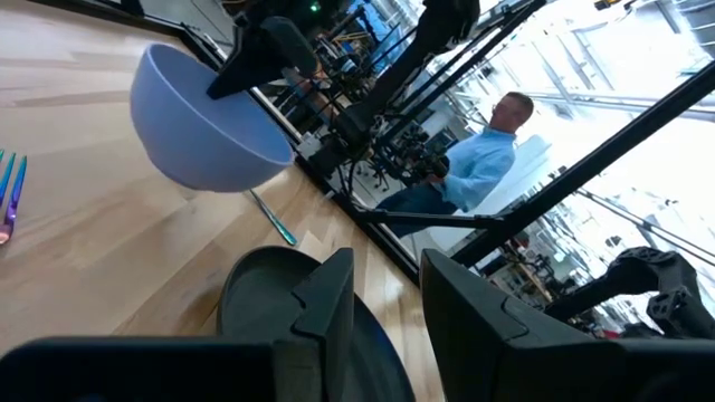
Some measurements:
[request] In the camera image, is the black plate at (272, 268) up or down from the bowl at (215, 141)?
[reply] down
[request] What is the depth of the black plate at (272, 268) relative to the bowl at (215, 141), as seen from the camera: closer or farther?
[reply] farther
[request] Will a move to the left bring the gripper farther from the black plate at (272, 268)? (yes/no)
[reply] no
[request] Which sideways direction is toward the bowl at (215, 141) for the gripper, left or right?
[reply] left
